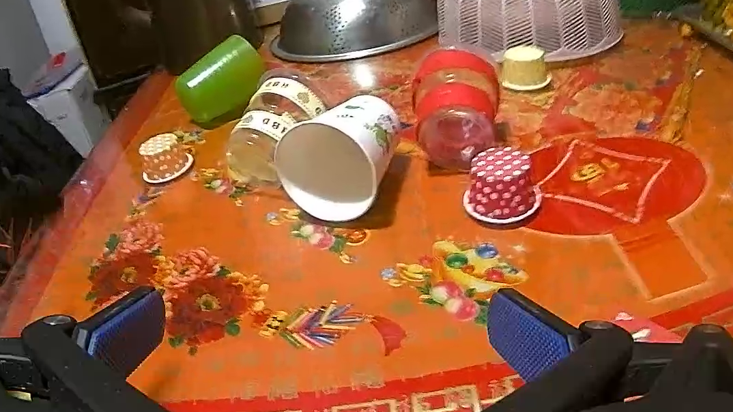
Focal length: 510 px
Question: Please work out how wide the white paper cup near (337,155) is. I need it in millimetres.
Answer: 85 millimetres.

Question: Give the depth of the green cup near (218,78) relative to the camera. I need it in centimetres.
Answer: 50.8 centimetres.

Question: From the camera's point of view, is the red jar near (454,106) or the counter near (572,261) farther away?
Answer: The red jar.

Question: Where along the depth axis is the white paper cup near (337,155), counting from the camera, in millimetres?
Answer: 320 millimetres.

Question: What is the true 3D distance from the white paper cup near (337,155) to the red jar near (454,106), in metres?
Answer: 0.088 metres.

